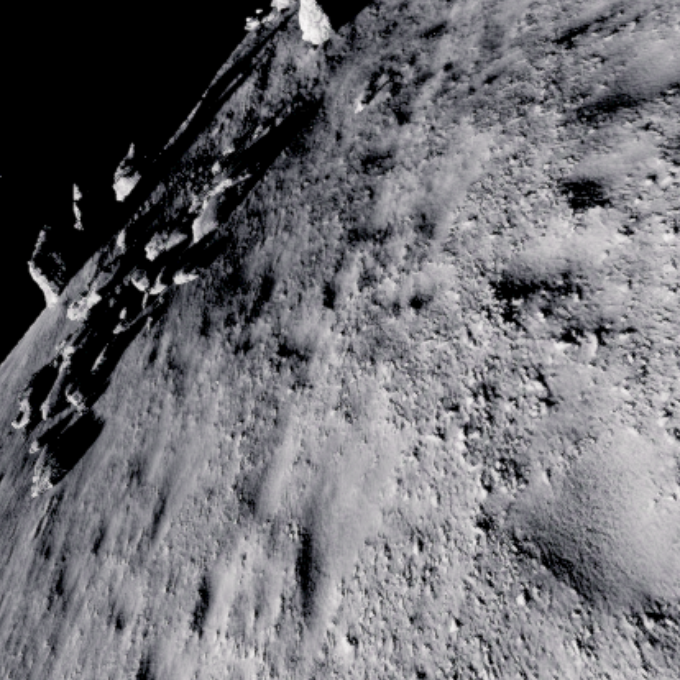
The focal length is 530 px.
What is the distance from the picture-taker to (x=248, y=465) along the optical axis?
23.2 ft

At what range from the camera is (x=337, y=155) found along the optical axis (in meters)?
11.0

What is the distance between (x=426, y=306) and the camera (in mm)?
5675

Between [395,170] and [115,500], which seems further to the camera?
[115,500]

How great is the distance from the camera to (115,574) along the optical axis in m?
8.37

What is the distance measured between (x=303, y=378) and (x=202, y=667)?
127 inches

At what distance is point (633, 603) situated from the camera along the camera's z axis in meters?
2.80

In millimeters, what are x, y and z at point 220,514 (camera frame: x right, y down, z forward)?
(-1500, 2137, 6966)

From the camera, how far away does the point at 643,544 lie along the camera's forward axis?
2.88m

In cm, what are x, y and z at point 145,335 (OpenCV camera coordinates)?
(-491, -18, 1331)

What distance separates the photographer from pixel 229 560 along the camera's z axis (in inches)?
249

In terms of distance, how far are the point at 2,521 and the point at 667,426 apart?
15228 mm

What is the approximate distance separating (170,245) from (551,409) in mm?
13844

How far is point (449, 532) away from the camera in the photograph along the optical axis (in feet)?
12.9

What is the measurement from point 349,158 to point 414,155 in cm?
258

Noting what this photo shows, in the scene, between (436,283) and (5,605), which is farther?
(5,605)

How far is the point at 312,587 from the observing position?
4.84m

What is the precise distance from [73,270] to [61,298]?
1.28 meters

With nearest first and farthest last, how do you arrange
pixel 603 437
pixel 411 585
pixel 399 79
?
pixel 603 437 → pixel 411 585 → pixel 399 79

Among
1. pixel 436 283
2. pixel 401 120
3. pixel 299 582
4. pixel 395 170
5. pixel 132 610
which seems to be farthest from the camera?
pixel 401 120

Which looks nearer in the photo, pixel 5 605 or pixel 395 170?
pixel 395 170

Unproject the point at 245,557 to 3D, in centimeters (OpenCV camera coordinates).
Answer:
(-102, 229, 606)

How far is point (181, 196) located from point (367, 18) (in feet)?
28.0
